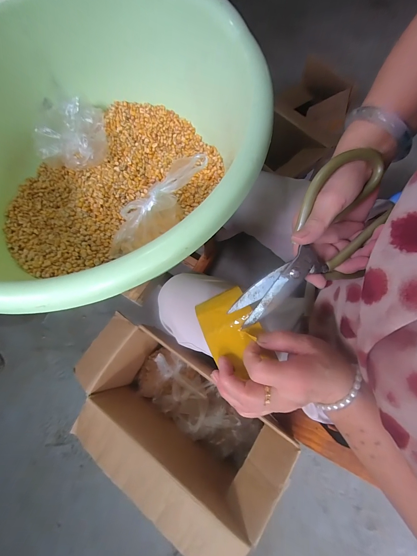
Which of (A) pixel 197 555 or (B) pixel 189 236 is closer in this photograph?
(B) pixel 189 236

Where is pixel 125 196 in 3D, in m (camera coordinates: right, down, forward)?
(-0.173, -0.170, 0.505)

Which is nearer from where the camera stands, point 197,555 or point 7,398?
point 197,555

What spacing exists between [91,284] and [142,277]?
5.3 cm

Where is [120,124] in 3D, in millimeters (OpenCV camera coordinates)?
(-207, -363, 568)

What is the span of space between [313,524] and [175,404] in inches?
19.63

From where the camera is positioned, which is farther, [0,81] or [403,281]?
[0,81]

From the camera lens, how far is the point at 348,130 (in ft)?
0.796

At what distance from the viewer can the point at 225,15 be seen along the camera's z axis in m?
0.356

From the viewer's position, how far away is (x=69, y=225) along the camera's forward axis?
46.0 cm

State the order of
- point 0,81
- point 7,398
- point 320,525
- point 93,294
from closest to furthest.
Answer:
point 93,294 < point 0,81 < point 320,525 < point 7,398

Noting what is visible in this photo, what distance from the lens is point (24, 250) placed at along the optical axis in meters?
0.449

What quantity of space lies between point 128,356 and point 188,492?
0.918ft

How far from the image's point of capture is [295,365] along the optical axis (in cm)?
21.9

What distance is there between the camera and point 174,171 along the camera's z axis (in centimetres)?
37.3

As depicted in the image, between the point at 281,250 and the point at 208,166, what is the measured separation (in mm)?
231

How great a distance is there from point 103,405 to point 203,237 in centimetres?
40.8

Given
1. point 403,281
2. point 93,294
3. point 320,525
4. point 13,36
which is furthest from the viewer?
point 320,525

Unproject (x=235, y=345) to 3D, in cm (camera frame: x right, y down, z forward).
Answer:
(2.9, 7.1, 25.3)

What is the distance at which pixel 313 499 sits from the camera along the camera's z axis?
66.6 cm

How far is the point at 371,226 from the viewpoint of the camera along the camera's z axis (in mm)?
246

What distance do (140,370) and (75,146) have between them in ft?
1.866

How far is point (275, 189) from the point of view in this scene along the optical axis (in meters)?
0.452
